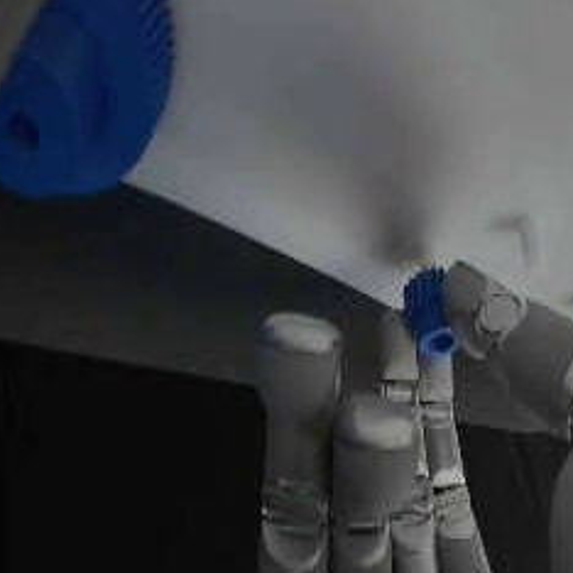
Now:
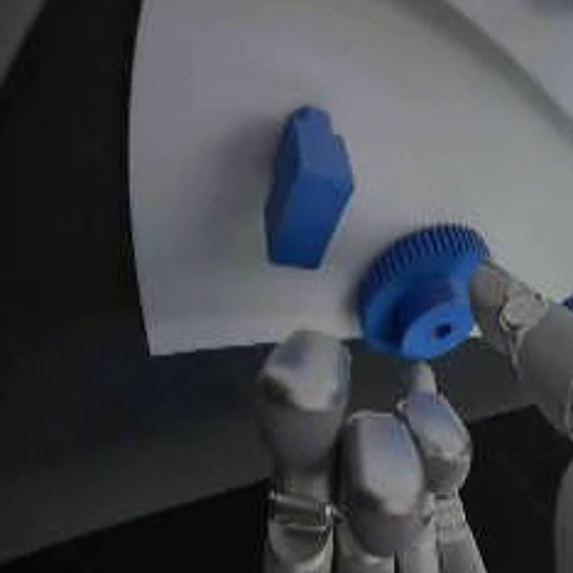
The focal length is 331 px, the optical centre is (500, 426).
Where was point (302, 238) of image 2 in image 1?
moved
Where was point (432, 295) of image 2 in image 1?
moved
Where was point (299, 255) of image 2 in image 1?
moved
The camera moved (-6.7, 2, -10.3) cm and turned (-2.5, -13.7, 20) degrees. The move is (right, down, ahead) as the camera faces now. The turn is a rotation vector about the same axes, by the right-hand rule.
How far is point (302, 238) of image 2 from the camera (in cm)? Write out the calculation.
Match in image 1: it moved, so can't triangulate
Estimated depth ≈ 5.7 cm
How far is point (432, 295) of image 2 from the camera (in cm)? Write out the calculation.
Match in image 1: it moved, so can't triangulate
Estimated depth ≈ 11.4 cm
